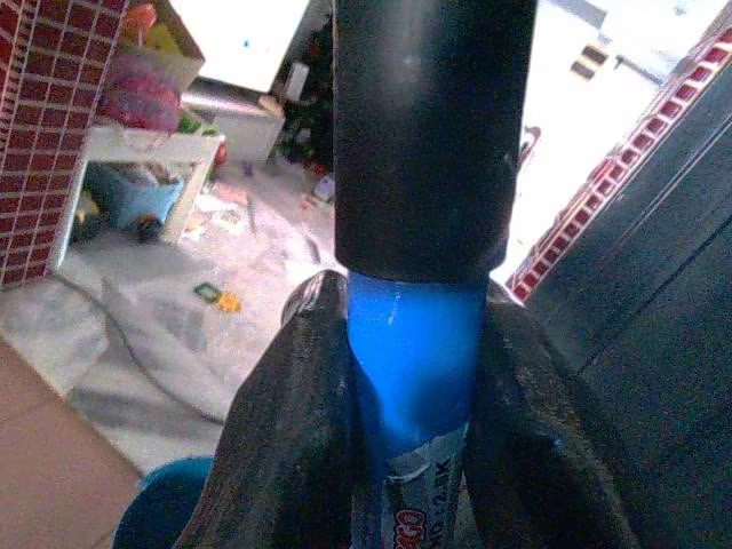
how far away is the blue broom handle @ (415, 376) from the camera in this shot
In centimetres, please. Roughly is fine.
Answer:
7 cm
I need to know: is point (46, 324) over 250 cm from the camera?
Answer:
No
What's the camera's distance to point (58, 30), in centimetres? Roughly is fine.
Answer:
80 cm
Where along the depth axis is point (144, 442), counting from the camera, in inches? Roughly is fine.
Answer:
36 in
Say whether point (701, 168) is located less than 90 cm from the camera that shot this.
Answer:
Yes
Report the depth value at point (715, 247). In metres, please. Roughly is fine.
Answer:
0.46 m
